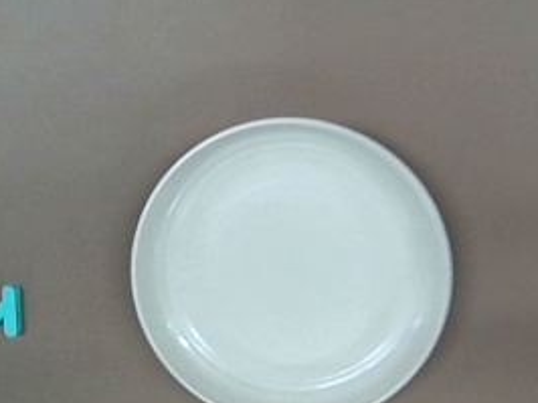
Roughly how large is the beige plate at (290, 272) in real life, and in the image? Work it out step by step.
Physical span ≈ 19.9 cm
Edge pixels: (179, 160), (405, 386)
Span in pixels = √((405 − 179)² + (386 − 160)²) = 320 px
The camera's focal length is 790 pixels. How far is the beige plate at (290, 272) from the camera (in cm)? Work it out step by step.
Distance from the camera = focal length × physical span ÷ span in pixels = 790 × 19.9 ÷ 320 = 49.1 cm
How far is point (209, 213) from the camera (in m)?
0.50
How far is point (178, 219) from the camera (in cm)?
49.4
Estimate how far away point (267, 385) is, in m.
0.51
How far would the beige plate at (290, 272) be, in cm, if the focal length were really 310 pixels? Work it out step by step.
Distance from the camera = focal length × physical span ÷ span in pixels = 310 × 19.9 ÷ 320 = 19.3 cm
